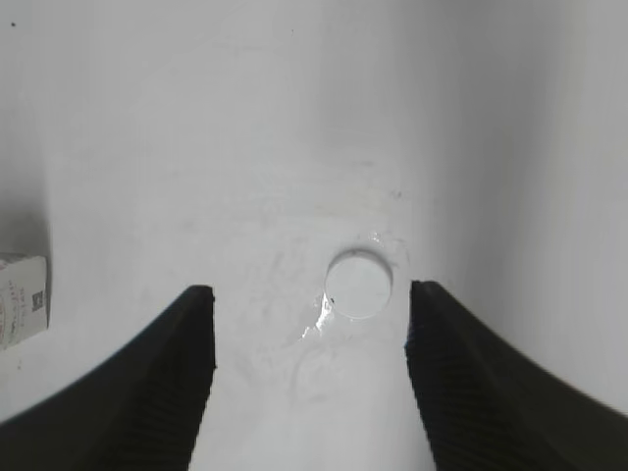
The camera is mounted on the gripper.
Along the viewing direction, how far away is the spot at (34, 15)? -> 28.2cm
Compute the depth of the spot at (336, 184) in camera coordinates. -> 27.3cm
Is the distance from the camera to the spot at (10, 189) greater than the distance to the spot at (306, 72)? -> yep
